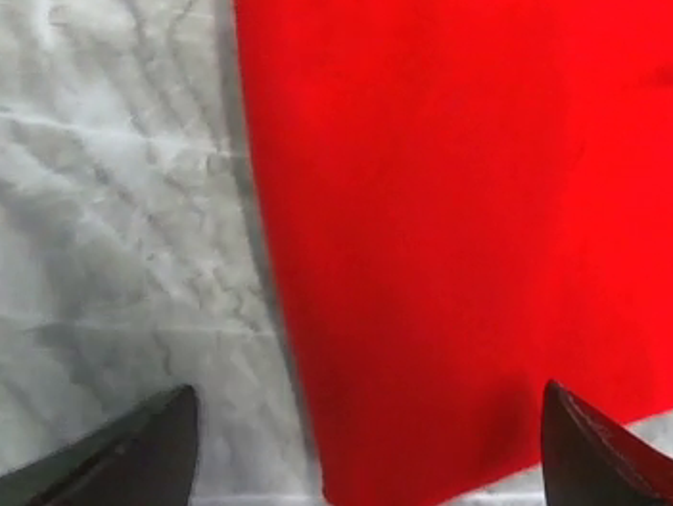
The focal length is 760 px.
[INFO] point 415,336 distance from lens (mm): 147
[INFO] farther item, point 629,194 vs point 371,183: point 629,194
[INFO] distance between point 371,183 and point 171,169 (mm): 36
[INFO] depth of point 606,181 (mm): 157
